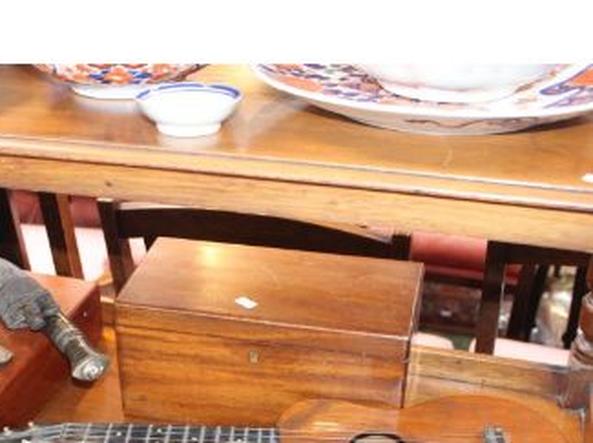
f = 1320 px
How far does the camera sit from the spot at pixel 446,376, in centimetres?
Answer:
The spot at pixel 446,376 sits about 176.7 cm away.
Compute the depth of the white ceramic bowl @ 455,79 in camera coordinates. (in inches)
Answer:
About 47.9 in from the camera.
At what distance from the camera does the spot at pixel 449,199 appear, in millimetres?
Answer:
Roughly 1231 mm from the viewpoint.
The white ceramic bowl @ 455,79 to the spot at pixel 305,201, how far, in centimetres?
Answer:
Estimated: 18.0 cm.
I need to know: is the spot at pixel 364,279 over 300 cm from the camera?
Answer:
Nope
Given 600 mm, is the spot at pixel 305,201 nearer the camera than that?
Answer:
Nope
